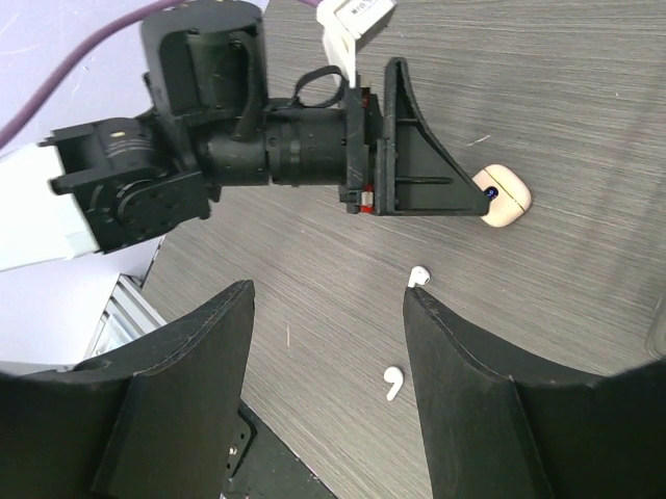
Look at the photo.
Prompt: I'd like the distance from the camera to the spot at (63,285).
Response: 65.2 centimetres

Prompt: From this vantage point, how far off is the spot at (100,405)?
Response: 5.3 centimetres

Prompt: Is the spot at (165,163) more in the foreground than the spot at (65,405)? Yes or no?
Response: no

